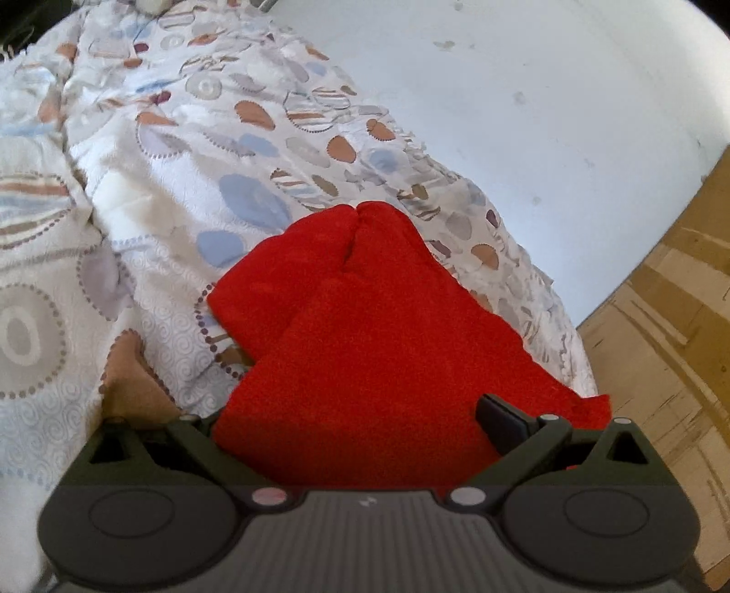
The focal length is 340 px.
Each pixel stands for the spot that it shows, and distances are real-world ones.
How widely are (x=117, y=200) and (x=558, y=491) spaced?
233mm

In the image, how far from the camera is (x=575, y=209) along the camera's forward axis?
1274 mm

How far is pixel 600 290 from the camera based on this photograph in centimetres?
137.0

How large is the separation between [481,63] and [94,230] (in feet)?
5.215

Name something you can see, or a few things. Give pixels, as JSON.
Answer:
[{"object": "red cloth", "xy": [366, 347]}]

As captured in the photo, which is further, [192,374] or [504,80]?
[504,80]

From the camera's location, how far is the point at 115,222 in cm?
14.3

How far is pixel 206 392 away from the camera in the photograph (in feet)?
0.394

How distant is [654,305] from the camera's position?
1026 mm

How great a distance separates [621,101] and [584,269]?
886 millimetres

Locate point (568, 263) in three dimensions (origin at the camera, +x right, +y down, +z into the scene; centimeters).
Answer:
(92.8, -24.2, 137.0)

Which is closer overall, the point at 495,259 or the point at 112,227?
the point at 112,227

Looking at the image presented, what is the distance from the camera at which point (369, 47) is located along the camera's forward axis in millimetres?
1186

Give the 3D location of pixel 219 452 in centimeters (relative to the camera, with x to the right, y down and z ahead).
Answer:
(-3.8, 3.5, 7.6)

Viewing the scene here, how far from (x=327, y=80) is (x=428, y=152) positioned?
0.867 metres

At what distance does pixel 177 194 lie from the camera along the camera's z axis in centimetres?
18.8

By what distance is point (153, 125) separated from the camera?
0.704 ft

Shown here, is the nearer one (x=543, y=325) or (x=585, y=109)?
(x=543, y=325)
